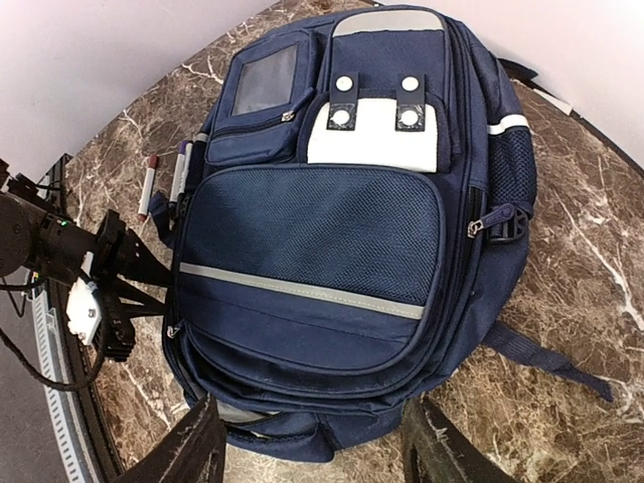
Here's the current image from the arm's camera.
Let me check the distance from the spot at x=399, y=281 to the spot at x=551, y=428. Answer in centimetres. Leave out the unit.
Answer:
20.1
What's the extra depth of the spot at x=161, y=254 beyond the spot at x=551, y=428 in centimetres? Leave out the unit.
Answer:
20.5
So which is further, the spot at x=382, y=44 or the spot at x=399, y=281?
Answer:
spot at x=382, y=44
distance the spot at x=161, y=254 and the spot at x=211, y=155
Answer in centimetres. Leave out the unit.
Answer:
16.1
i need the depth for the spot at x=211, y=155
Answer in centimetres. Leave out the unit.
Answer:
35.0
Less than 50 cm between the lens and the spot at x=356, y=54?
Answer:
yes
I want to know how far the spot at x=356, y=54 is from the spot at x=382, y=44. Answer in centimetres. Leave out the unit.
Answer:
2.8
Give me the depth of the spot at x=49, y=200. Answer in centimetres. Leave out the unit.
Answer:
57.5
